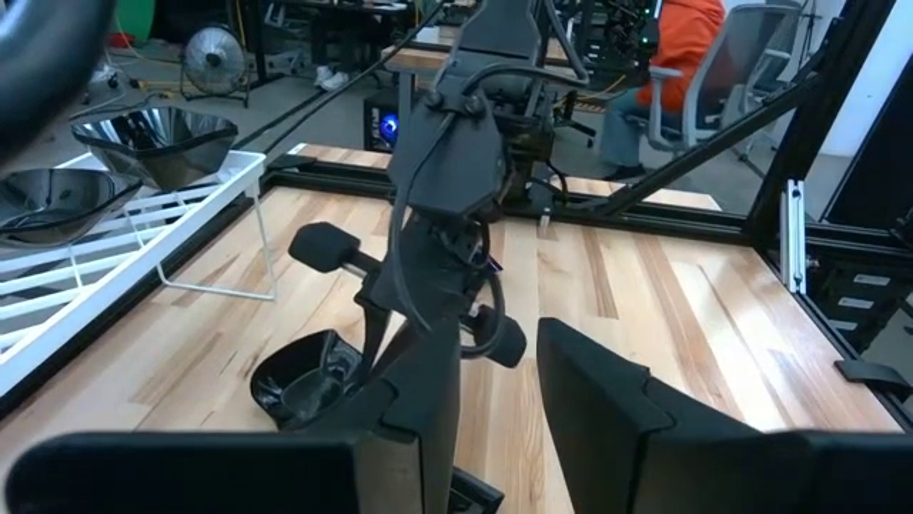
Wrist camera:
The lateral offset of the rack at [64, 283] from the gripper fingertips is 0.24 m left.
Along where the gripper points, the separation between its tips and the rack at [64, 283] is 0.14 m.
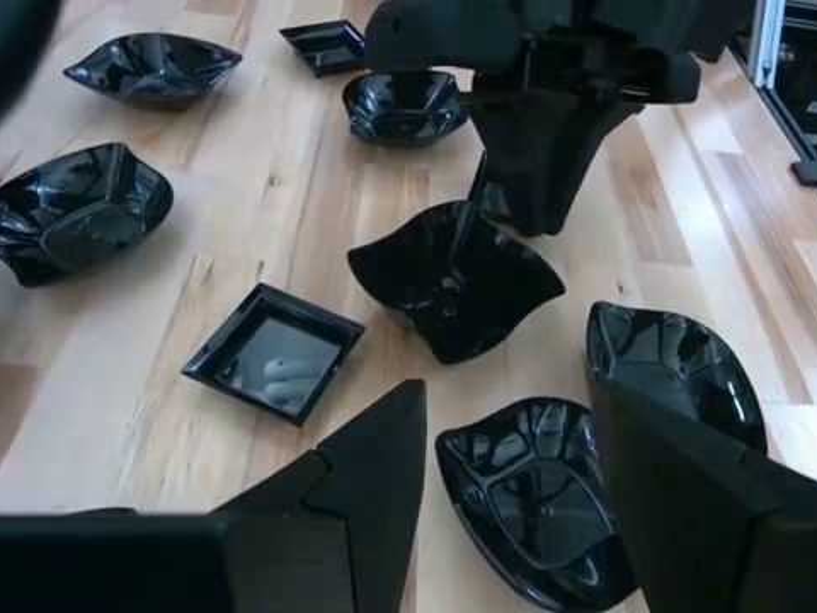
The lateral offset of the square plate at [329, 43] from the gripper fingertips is 0.12 m left.
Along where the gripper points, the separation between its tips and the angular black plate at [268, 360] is 0.15 m.
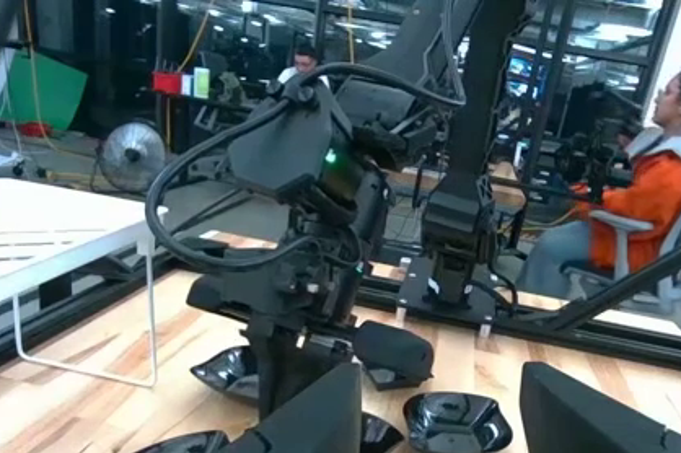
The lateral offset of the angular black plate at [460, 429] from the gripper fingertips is 0.04 m right.
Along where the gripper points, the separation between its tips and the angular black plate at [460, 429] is 0.26 m.
